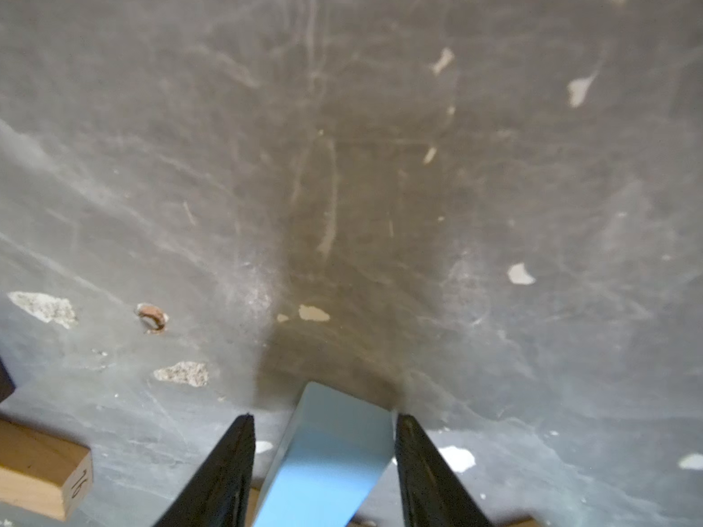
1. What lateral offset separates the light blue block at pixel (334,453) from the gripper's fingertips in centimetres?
About 0.4 cm right, I think.
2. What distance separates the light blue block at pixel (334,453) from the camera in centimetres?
Its depth is about 8.6 cm.
